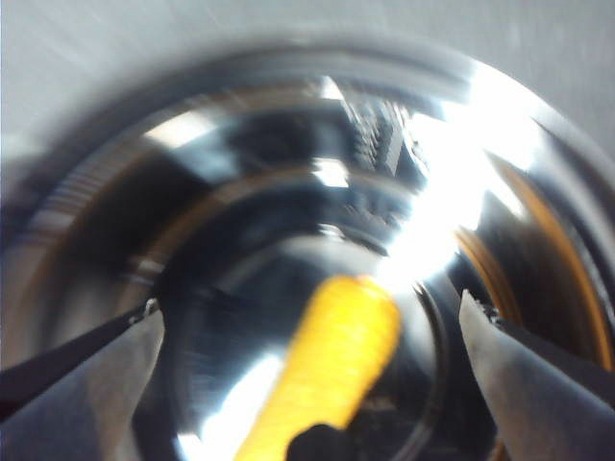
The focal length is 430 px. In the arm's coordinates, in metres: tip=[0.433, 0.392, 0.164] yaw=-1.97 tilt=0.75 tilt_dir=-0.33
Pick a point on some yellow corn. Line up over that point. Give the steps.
Yellow corn: pixel (332, 376)
Where the gripper would land: (321, 334)
Error right in the picture: about 0.004 m
Error up in the picture: about -0.016 m
Picture right, in the arm's axes = (cos(yaw), sin(yaw)) = (cos(-1.97), sin(-1.97)) = (-0.389, -0.921)
Picture up, in the arm's axes = (-sin(yaw), cos(yaw)) = (0.921, -0.389)
Move = error right * picture right + error up * picture up = 0.004 * (-0.389, -0.921) + (-0.016) * (0.921, -0.389) = (-0.016, 0.003) m
New position = tip + move = (0.433, 0.392) + (-0.016, 0.003) = (0.417, 0.395) m
Distance to move = sqrt((-0.016)^2 + 0.003^2) = 0.016 m
Lined up already (within 0.02 m)? 0.016 < 0.02, so yes
